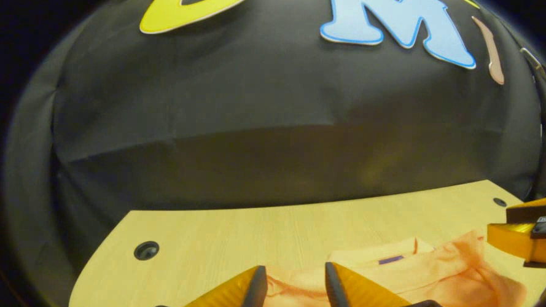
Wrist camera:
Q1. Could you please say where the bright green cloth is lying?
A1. The cloth is orange, not green; it's on the table.

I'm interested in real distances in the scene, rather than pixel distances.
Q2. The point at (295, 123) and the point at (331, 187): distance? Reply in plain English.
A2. That's roughly 16.5 centimetres.

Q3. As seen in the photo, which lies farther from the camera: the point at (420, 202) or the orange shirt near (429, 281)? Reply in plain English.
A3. My answer is the point at (420, 202).

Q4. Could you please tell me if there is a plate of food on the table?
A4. No, there isn't.

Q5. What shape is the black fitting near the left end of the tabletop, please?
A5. The black fitting looks round.

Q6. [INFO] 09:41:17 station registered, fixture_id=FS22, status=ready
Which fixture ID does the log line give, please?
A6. The fixture ID is FS22.

